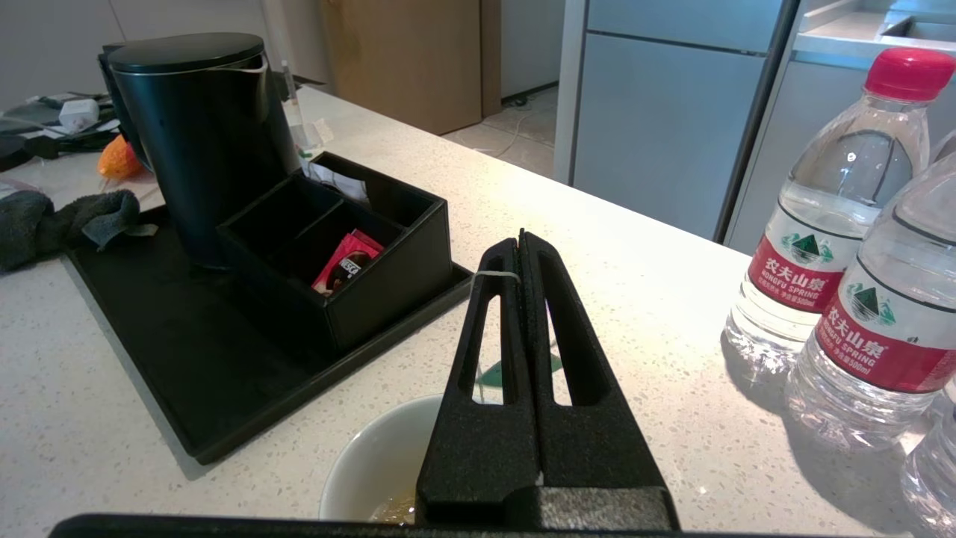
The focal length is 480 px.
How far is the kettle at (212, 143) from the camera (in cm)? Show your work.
True span ≈ 12.0 cm
Endpoints: (149, 163), (285, 120)
Span in the image = √((285 − 149)² + (163 − 120)²) = 143 px
Distance = focal length × true span / span in the image = 480 × 12.0 / 143 = 40.3 cm
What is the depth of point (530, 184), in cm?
58.8
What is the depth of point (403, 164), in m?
0.646
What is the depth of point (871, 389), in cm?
25.4
